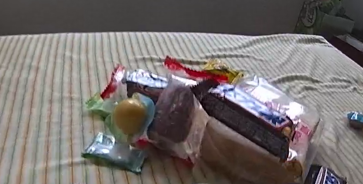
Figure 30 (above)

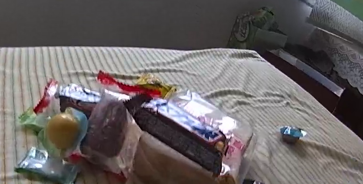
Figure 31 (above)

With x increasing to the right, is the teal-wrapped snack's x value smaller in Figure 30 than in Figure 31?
no
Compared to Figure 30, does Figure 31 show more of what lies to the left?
no
